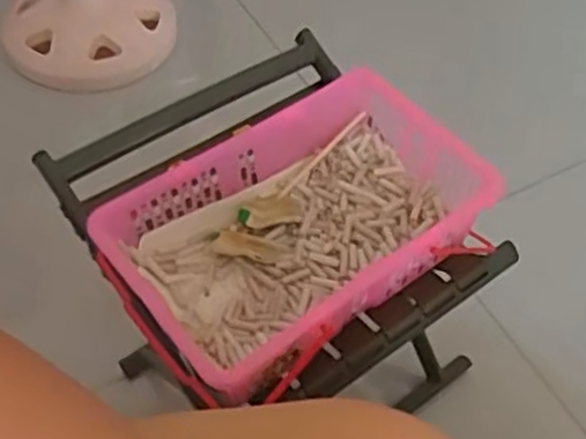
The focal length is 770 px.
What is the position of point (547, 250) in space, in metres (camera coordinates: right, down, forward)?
(0.389, 0.047, 1.158)

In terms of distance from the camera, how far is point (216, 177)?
0.753 meters

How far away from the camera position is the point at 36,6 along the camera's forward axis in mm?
1278

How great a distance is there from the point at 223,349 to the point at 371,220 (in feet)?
0.625

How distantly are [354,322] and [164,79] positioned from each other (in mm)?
982

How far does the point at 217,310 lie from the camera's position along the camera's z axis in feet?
2.311

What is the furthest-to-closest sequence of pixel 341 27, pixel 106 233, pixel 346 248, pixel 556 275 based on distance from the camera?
pixel 341 27 → pixel 556 275 → pixel 346 248 → pixel 106 233

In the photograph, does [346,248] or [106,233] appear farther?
[346,248]

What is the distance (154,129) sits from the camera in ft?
2.597

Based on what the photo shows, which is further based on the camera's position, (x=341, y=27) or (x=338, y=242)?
(x=341, y=27)

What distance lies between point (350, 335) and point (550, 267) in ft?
1.875

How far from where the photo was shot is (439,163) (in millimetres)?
756

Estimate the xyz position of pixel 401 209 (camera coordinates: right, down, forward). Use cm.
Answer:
(10.6, -1.0, 74.5)

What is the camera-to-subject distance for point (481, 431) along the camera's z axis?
958 mm

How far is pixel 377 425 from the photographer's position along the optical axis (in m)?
0.443

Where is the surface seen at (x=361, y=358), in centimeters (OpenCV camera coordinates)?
(6.2, 12.7, 69.9)

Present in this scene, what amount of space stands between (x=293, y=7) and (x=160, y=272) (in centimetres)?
87.1

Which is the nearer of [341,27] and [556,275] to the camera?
[556,275]

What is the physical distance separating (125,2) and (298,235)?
0.697 metres

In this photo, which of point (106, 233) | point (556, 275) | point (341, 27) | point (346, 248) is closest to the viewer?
point (106, 233)

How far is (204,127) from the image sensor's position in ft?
2.628

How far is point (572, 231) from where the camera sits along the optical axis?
1.185 m

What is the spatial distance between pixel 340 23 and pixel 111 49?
0.441 metres
